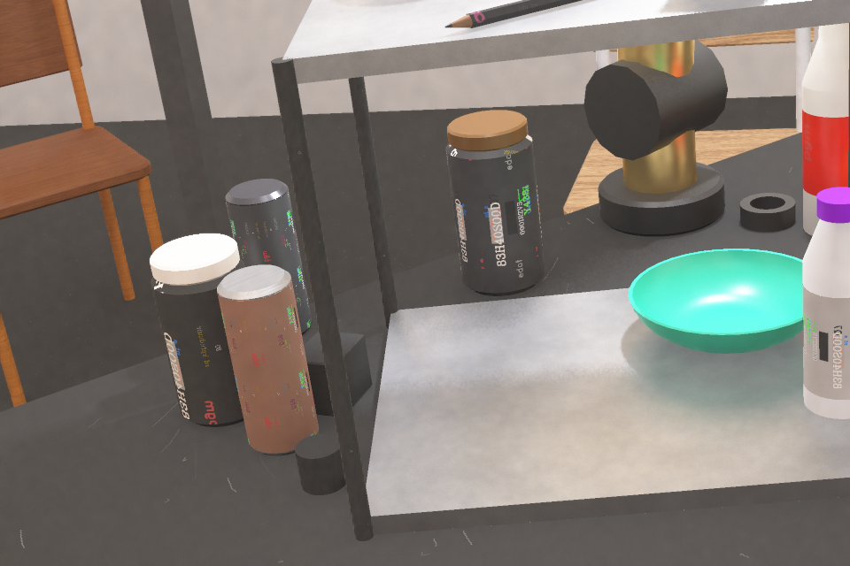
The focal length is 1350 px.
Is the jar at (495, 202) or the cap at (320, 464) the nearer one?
The cap is closer to the camera.
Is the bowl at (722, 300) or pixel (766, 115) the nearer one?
The bowl at (722, 300) is closer to the camera.
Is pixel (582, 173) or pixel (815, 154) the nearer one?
Pixel (815, 154) is closer to the camera.
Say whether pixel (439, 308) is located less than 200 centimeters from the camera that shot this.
yes
